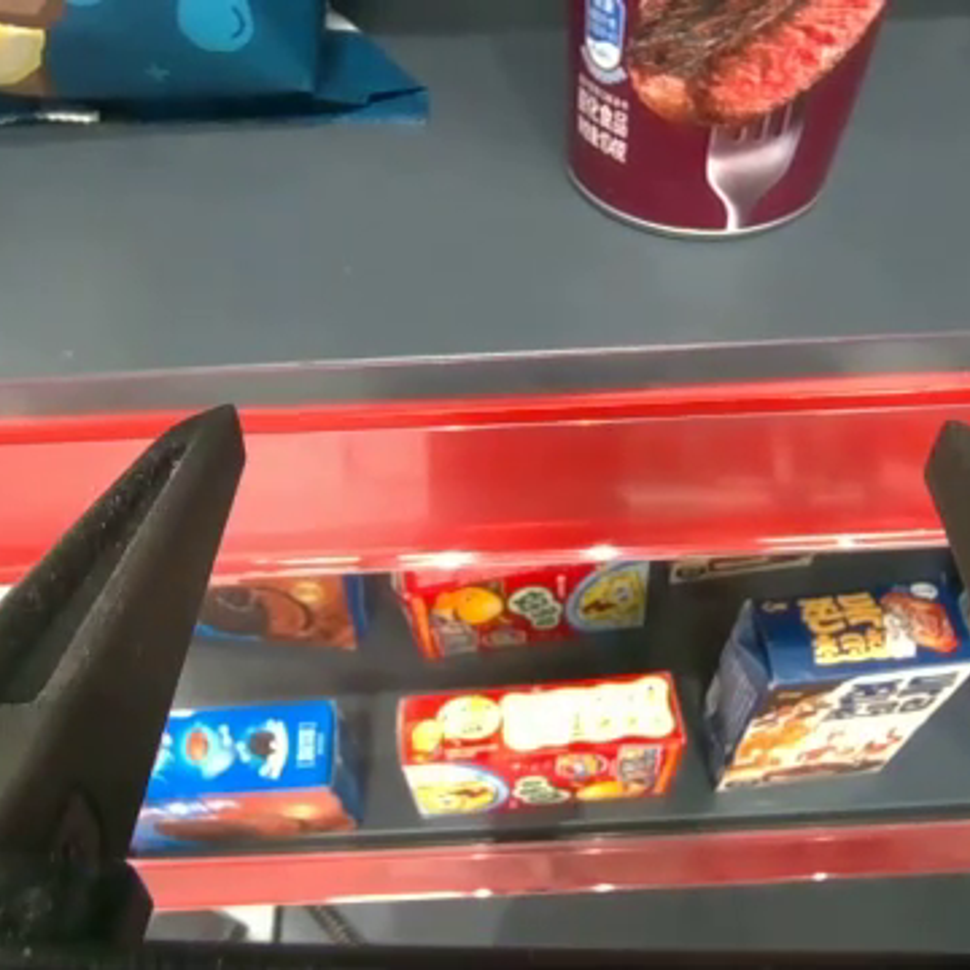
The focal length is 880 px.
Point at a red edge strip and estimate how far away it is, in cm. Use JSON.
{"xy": [612, 863], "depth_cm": 49.7}
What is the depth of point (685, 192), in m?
0.201
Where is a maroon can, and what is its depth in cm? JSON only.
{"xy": [715, 79], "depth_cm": 18.0}
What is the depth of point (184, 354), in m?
0.194
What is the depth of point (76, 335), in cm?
19.7
